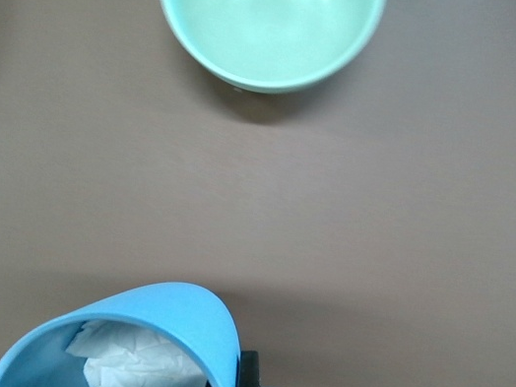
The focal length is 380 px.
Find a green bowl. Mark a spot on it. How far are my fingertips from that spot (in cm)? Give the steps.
Where the fingertips would meet: at (236, 374), depth: about 16.4 cm
Green bowl: at (267, 40), depth: about 26.8 cm
Forward = object depth - fingertip depth = 26.8 - 16.4 = 10.4 cm
Right of the fingertips: about 1.5 cm
Down from the fingertips: about -19.5 cm
Total distance = sqrt(forward^2 + right^2 + down^2) = sqrt(10.4^2 + 1.5^2 + (-19.5)^2) = 22.2 cm
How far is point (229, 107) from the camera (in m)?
0.278
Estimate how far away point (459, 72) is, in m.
0.285
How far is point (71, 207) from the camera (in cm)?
27.4
